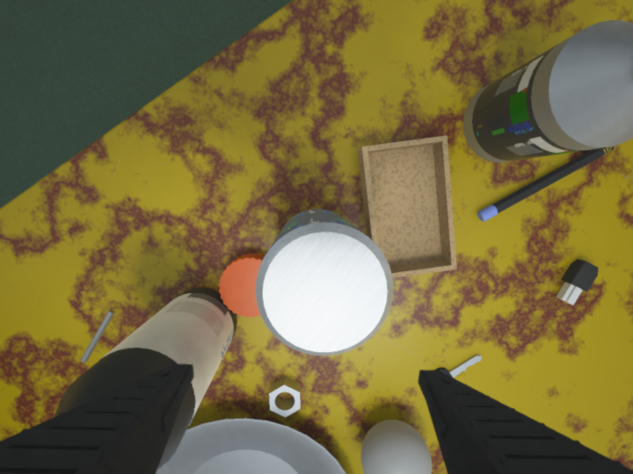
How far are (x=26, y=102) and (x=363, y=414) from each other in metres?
1.087

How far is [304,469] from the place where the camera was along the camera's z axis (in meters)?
0.294

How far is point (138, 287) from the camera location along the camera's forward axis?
274mm

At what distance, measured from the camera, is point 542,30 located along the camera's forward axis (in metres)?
0.256

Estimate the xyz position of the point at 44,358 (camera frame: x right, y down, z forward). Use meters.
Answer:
(-0.231, 0.104, 0.280)

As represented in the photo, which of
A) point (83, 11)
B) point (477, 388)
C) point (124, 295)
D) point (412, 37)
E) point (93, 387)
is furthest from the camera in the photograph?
point (83, 11)

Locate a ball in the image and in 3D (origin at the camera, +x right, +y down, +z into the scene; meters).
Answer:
(395,449), at (0.060, 0.163, 0.252)

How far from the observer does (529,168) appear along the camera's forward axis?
10.65 inches

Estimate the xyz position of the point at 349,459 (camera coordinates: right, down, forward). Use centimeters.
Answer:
(3.0, 20.4, 30.3)

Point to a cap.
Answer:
(241, 285)

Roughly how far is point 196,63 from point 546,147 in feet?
2.891

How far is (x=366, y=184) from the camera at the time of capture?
24.7 centimetres

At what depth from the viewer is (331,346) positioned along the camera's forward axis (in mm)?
157

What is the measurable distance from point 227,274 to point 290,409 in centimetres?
12.8

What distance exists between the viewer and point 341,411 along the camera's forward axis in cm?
29.6

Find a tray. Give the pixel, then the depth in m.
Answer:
(410, 204), 0.269 m

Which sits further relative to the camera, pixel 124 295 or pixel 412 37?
pixel 124 295

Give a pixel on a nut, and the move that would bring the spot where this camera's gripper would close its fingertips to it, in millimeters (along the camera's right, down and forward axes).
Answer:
(281, 404), offset (-27, 108, 195)

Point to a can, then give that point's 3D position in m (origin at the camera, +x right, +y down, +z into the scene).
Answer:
(323, 284), at (0.003, 0.022, 0.153)

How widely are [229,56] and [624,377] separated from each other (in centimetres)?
43.9

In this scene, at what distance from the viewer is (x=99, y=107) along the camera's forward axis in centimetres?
85.6

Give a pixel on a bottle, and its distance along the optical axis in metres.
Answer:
[160, 346], 0.176 metres

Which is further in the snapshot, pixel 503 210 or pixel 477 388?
pixel 477 388
